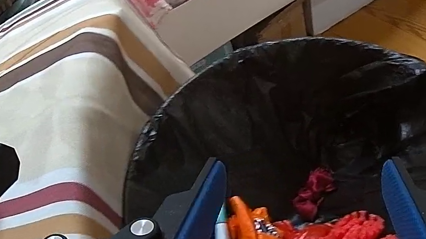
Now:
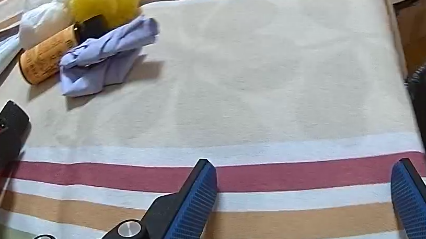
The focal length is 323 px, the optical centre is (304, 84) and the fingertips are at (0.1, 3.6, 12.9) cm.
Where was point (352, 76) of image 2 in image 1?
[47, 133]
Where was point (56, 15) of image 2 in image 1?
out of view
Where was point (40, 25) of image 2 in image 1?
out of view
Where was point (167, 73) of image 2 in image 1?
out of view
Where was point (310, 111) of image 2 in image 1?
[25, 163]
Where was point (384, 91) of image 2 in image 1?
[60, 140]
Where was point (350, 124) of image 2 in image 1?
[39, 168]
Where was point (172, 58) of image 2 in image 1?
out of view
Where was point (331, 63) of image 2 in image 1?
[41, 126]
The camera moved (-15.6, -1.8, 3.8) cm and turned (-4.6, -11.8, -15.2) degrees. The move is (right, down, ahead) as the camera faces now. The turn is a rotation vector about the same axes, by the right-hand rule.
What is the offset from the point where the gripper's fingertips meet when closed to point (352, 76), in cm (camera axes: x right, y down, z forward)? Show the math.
In image 1: (47, 133)
Lens distortion: too large to triangulate
Depth by eye ≈ 15.4 cm
Right of the camera = (x - centre x) · depth / focal length = (352 - 304) · 15.4 / 323 = 2.3 cm
Down from the camera = (y - centre y) · depth / focal length = (76 - 84) · 15.4 / 323 = -0.4 cm
From the fingertips = (right, down, depth) - fingertips = (2.3, -0.4, 15.4) - (0.1, 3.6, 12.9) = (2.2, -4.0, 2.5) cm
Would the fingertips close on that exact spot? no
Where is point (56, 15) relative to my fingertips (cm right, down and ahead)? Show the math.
In image 1: out of view, so can't triangulate
Depth by eye ≈ 17.9 cm
Right of the camera ≈ -18.1 cm
Down from the camera ≈ -5.0 cm
From the fingertips = (right, down, depth) - fingertips = (-18.1, -5.0, 17.9) - (0.1, 3.6, 12.9) = (-18.2, -8.6, 5.0) cm
Would the fingertips close on that exact spot? no
